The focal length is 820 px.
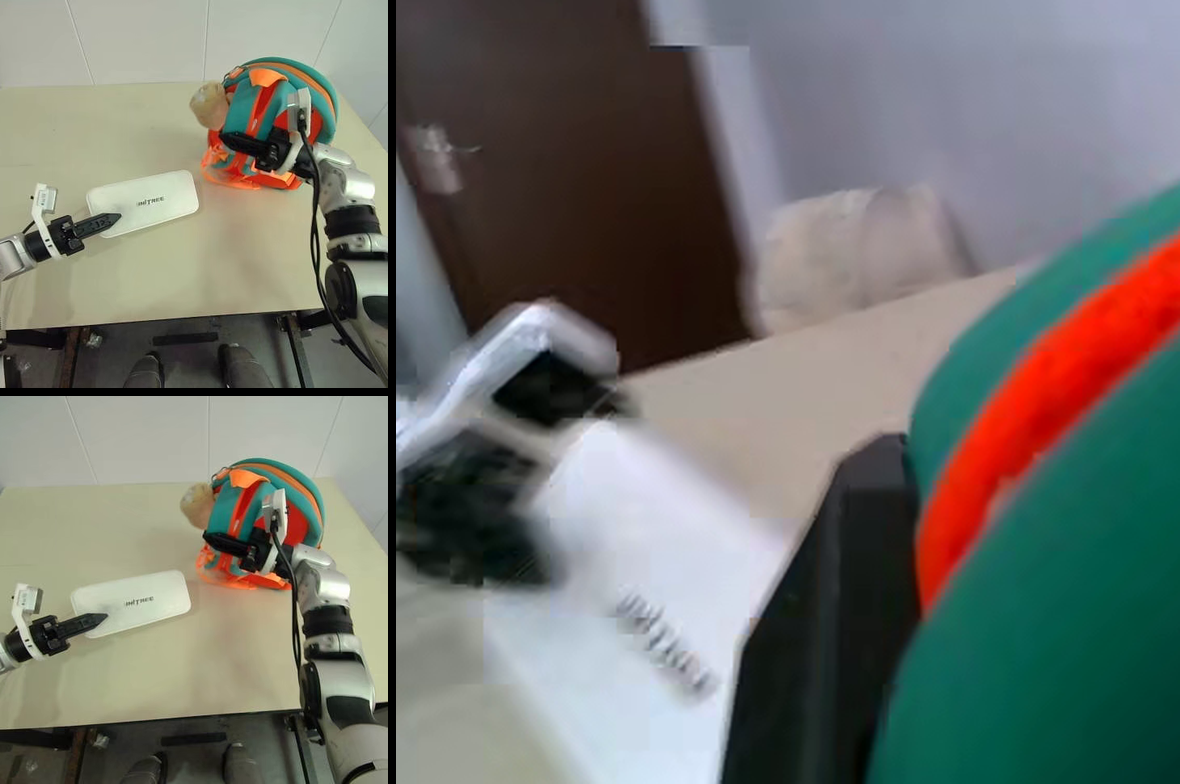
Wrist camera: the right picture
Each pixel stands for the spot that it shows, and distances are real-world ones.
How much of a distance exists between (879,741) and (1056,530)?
0.02 m

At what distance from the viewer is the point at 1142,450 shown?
0.05 metres

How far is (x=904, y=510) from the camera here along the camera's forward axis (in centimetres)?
7.4

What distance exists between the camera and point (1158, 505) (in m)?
0.05

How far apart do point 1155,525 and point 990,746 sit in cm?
1.8

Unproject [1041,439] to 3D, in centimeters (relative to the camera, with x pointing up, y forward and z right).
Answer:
(-0.4, 6.5, 2.1)

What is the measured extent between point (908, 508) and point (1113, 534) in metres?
0.03

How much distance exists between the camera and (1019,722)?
51 mm

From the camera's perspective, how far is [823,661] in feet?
0.22

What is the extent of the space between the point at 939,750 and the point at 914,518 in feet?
0.07

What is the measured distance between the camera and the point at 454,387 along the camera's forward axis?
0.39 metres

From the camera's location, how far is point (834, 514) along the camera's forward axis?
7.7cm

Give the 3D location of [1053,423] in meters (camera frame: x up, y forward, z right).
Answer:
(-0.002, 0.064, 0.021)

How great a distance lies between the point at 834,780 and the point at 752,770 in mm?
11

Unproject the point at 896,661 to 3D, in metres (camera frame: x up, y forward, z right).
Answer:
(-0.021, 0.064, 0.009)

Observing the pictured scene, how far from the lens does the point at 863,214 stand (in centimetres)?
118.4

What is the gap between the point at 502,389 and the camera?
388 millimetres
